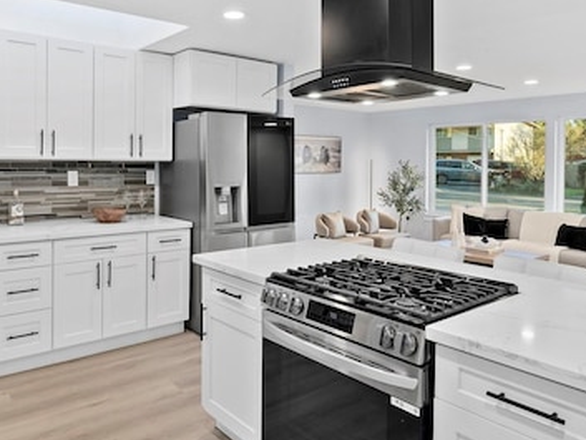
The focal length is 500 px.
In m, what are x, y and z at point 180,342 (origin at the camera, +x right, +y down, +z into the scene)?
(-0.88, 0.93, 3.91)

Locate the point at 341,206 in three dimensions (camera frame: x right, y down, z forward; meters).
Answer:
(0.75, -0.24, 8.25)

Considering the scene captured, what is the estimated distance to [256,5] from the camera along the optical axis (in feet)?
9.53

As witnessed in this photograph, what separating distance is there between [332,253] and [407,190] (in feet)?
18.0

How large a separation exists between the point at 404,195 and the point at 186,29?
211 inches

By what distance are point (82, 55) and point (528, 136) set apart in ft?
20.0

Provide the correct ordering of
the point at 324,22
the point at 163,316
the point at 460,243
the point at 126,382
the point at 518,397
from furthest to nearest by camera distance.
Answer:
the point at 460,243 > the point at 163,316 > the point at 126,382 > the point at 324,22 > the point at 518,397

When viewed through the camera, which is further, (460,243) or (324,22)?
(460,243)

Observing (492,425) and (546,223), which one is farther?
(546,223)

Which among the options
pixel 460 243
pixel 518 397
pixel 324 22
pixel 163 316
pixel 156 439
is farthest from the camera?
pixel 460 243

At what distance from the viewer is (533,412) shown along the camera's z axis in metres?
1.43

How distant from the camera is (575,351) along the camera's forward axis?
146 cm

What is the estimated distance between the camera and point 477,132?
7.76 metres

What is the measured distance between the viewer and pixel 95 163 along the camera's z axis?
4080 millimetres

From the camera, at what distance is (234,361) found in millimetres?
2422

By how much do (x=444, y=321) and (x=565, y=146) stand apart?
6242 mm

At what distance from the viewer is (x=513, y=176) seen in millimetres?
7467

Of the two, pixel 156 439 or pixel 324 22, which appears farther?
pixel 156 439

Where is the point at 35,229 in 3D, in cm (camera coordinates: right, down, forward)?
(-182, 7, 341)

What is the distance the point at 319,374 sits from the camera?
6.43 ft

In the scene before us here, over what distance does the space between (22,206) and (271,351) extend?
255 centimetres

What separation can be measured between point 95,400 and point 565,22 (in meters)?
3.84

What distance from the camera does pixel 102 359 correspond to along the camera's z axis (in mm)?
3565
